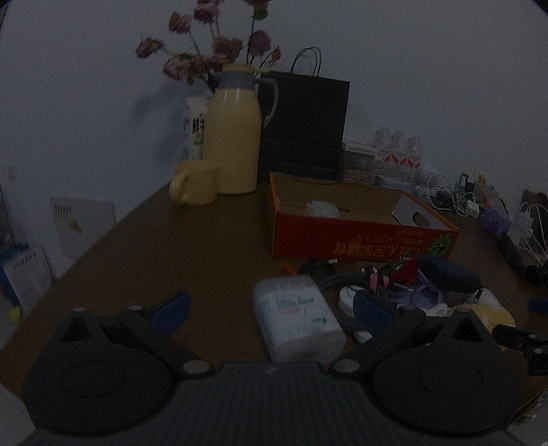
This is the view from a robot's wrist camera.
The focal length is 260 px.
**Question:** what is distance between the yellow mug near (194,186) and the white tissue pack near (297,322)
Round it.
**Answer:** around 38 cm

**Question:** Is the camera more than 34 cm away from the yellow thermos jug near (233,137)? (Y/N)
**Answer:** Y

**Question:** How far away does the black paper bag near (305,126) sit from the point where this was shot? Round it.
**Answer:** around 67 cm

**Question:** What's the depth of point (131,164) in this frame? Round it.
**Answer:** around 82 cm

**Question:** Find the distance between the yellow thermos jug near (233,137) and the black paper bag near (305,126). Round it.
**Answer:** around 23 cm

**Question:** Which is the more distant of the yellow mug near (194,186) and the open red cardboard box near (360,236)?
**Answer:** the yellow mug

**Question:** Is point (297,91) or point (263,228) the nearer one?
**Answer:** point (263,228)

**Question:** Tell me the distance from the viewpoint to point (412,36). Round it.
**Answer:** around 60 cm

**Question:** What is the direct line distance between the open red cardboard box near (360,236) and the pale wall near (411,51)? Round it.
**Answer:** around 76 cm

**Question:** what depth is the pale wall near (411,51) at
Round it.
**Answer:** around 63 cm

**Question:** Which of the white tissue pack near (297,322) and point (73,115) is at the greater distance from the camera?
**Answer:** point (73,115)

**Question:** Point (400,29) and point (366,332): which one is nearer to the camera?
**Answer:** point (366,332)

